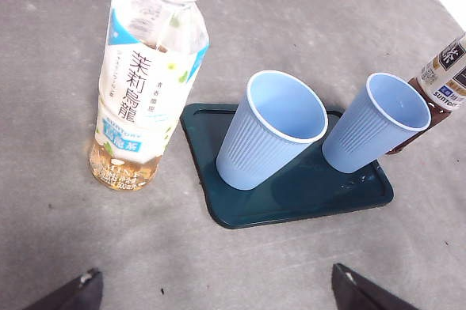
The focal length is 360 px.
<question>If the image were mistakenly rotated 180 degrees, which side of centre would the bottle at <157, 43> land on, right or left?</question>
<answer>right</answer>
<question>Would nudging the camera leftward bring the bottle at <157, 43> closer to the middle of the view?</question>
<answer>yes</answer>
